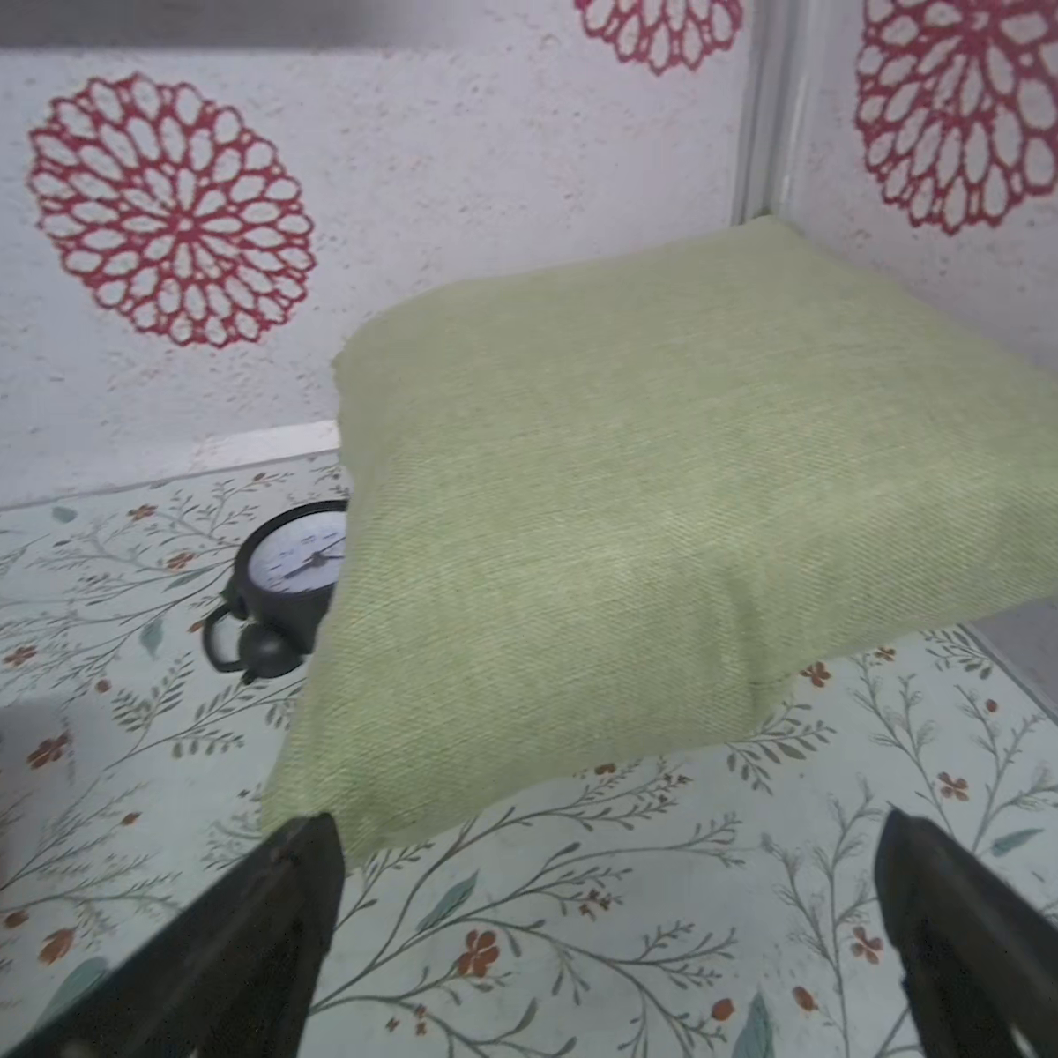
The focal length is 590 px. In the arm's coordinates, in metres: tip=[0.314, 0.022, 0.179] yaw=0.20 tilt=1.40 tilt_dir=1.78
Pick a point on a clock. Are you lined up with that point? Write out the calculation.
Clock: pixel (288, 563)
Where the gripper would land if lowered vertically: below the picture
Error right in the picture ≈ -0.199 m
Error up in the picture ≈ 0.223 m
Picture right, in the arm's axes = (cos(yaw), sin(yaw)) = (cos(0.20), sin(0.20)) = (0.980, 0.199)
Picture up, in the arm's axes = (-sin(yaw), cos(yaw)) = (-0.199, 0.980)
Move = error right × picture right + error up × picture up = -0.199 × (0.980, 0.199) + 0.223 × (-0.199, 0.980) = (-0.239, 0.179) m
New position = tip + move = (0.314, 0.022) + (-0.239, 0.179) = (0.075, 0.201) m
Distance to move = √((-0.239)² + 0.179²) = 0.299 m
Lined up (within 0.02 m)? 0.299 ≥ 0.02, so no
